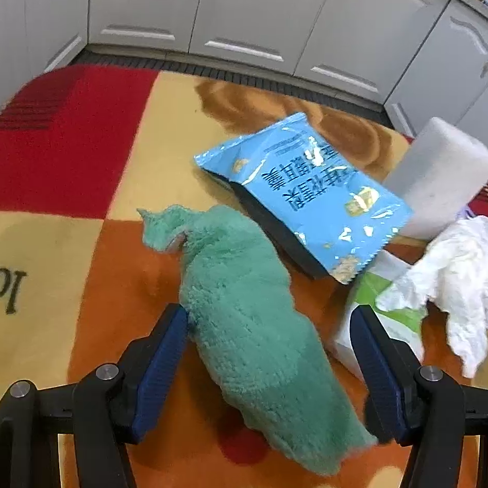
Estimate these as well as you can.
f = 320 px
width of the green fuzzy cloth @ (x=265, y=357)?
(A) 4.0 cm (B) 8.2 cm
(A) 4.0 cm
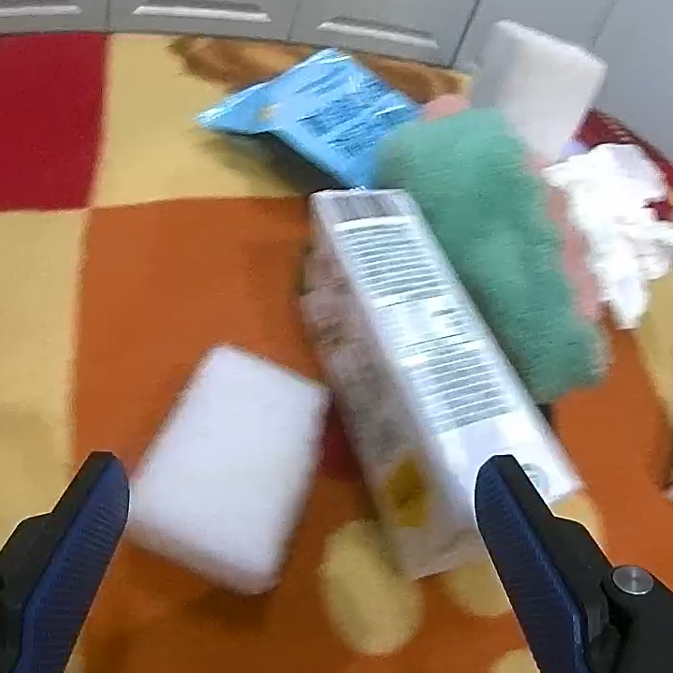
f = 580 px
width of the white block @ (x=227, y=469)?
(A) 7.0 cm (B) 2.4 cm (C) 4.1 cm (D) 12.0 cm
(C) 4.1 cm
